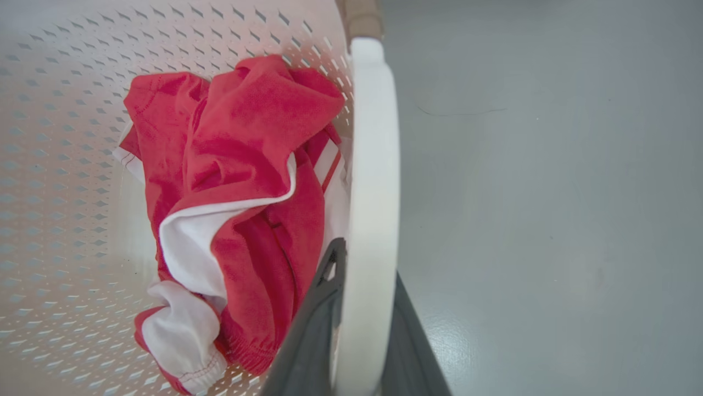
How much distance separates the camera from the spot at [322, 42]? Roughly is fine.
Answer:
About 13 cm from the camera.
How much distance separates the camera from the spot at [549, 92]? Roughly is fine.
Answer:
About 20 cm from the camera.
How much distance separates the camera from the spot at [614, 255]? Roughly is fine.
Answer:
About 19 cm from the camera.
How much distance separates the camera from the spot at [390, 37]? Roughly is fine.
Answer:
About 22 cm from the camera.
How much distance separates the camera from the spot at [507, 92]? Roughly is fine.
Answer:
About 20 cm from the camera.
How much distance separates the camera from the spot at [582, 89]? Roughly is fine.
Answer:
About 19 cm from the camera.
